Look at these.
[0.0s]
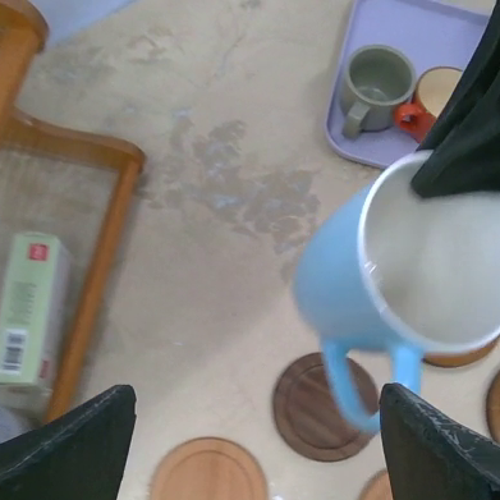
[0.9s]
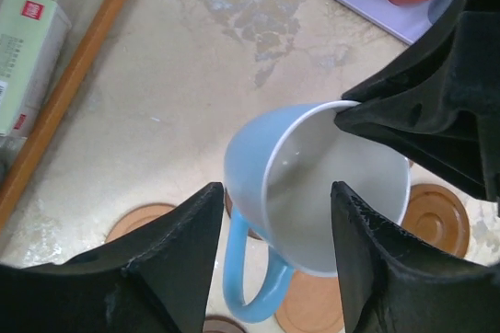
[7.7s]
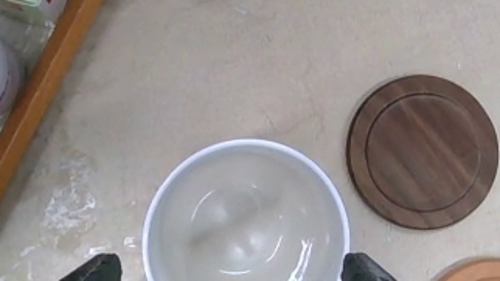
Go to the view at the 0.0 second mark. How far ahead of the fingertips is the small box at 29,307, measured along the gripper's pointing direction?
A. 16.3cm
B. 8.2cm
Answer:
A
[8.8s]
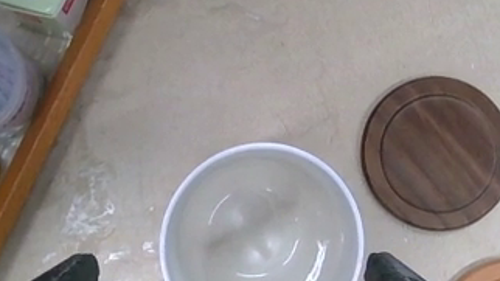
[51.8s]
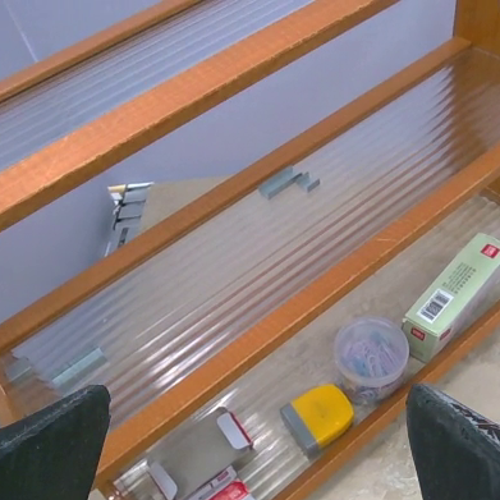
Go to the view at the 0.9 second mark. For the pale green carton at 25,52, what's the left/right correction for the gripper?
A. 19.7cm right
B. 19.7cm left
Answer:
B
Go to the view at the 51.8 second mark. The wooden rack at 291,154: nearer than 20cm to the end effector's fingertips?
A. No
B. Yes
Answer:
A
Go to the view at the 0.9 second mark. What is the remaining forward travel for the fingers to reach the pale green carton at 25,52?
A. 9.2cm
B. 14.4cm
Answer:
B
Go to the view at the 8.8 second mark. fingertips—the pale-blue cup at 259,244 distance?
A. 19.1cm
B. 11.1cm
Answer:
A
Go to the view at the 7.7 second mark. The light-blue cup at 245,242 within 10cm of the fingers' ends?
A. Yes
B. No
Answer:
B
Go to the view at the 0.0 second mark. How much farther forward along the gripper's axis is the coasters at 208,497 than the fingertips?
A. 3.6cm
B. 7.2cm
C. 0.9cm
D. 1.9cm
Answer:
B
